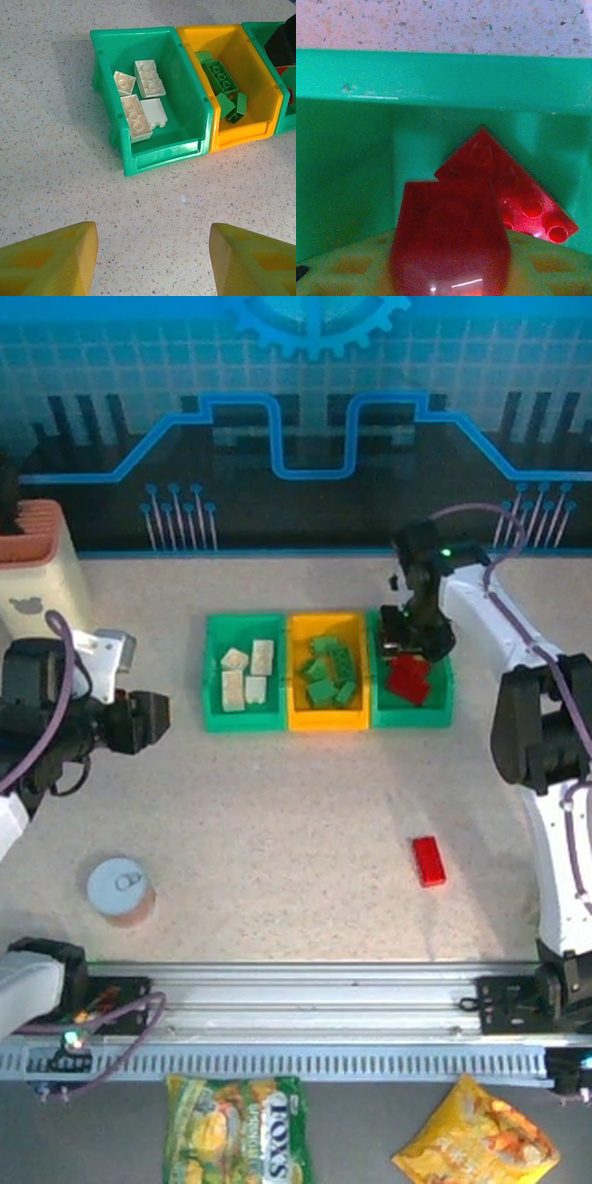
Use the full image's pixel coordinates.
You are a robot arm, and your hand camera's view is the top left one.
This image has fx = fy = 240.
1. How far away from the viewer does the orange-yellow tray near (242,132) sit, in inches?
about 13.3 in
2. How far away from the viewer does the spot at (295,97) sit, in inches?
about 17.0 in
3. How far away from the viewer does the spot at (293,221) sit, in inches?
about 13.9 in
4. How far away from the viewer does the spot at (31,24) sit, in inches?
about 14.8 in
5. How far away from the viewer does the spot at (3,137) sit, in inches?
about 11.8 in
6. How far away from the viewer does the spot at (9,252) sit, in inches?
about 2.6 in
